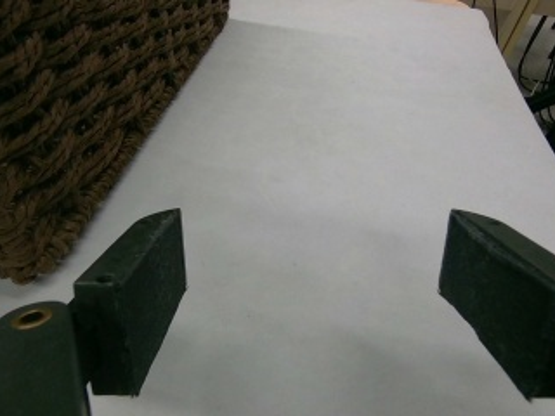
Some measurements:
Question: How far away does the spot at pixel <340, 344> sit from the point where this was shot (m)? Just the number.
Answer: 0.124

Question: Camera-to-spot at pixel <427, 378> range (m)? Just the number.
Answer: 0.117

Question: What's farther from the viewpoint: the spot at pixel <269, 378> or the spot at pixel <169, 307>?
Answer: spot at pixel <269, 378>

Question: Depth of the spot at pixel <399, 103> from the viewer (m)? Just the number.
Answer: 0.235

